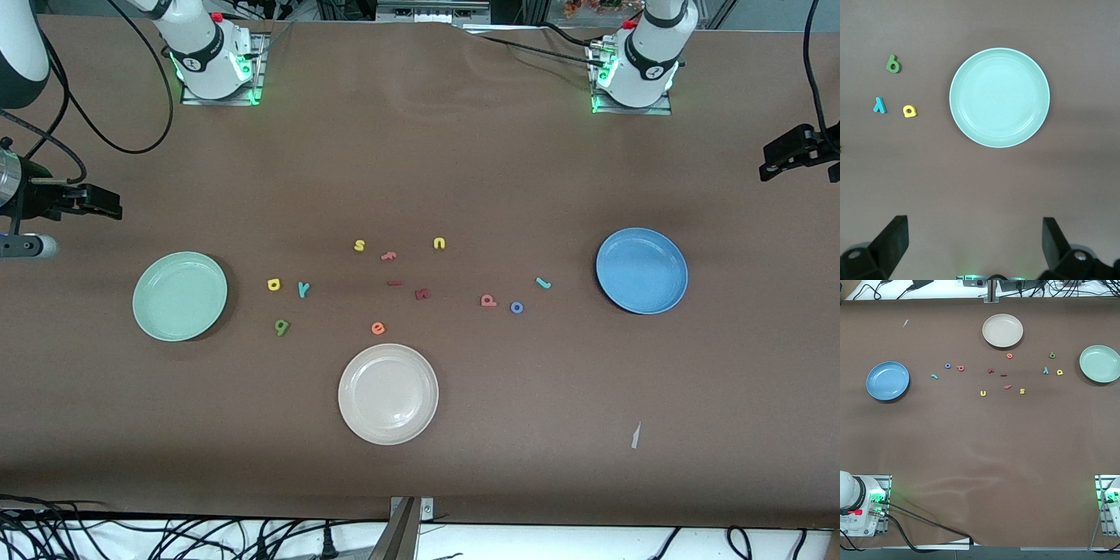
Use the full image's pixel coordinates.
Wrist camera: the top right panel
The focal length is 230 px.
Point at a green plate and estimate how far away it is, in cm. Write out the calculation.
Pixel: (998, 98)
Edges: (949, 98), (1049, 98)
Apparent span = 1049 − 949 = 100 px
Actual span ≈ 19.8 cm
Distance from the camera = focal length × actual span / apparent span = 230 × 19.8 / 100 = 45.5 cm
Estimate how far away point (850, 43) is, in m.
0.448
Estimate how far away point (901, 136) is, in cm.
50.9
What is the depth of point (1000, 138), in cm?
49.4
